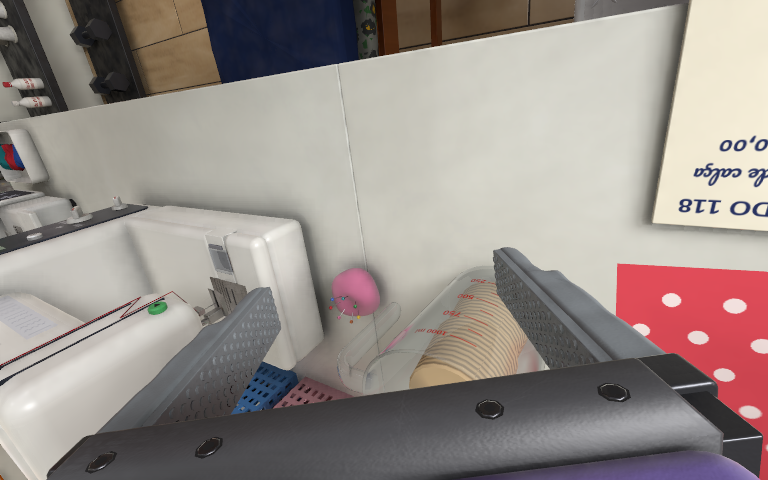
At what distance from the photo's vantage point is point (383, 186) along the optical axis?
373mm

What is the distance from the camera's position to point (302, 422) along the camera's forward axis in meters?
0.068

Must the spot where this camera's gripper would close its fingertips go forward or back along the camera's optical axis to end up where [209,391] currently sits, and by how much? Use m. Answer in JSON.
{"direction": "back", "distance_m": 0.064}

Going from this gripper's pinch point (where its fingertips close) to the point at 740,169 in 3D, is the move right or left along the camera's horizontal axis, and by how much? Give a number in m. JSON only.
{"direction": "right", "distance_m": 0.216}

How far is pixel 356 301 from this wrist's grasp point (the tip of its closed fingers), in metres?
0.229

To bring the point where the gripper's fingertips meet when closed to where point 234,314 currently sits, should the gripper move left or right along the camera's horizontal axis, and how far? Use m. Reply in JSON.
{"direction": "left", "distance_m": 0.062}

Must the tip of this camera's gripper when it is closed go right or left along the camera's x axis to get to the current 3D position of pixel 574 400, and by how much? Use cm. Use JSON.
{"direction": "right", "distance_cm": 3.2}

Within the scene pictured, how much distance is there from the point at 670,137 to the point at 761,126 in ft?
0.136

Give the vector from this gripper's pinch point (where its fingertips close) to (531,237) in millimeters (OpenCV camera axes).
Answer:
(126, -27, 130)

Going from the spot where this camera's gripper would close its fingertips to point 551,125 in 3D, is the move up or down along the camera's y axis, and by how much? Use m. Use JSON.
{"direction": "up", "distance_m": 0.110}

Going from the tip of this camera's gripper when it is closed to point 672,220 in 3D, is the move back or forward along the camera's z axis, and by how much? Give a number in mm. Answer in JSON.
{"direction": "forward", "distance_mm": 66}

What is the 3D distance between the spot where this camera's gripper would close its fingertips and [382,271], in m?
0.234

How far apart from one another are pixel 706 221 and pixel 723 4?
126mm

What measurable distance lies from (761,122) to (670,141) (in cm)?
4.1

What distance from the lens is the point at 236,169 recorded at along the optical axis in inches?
19.04

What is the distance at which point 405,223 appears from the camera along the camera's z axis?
1.234 ft

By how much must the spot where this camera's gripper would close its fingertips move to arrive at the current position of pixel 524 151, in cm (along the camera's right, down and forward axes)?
(11.1, -9.5, 10.6)

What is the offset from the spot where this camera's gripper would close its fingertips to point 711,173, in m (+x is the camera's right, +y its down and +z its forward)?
(0.205, -0.067, 0.047)

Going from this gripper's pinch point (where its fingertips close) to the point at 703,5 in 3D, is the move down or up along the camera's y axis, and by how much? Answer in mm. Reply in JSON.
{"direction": "up", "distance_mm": 156}

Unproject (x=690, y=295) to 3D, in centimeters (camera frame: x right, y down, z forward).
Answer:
(22.4, 4.1, 26.9)
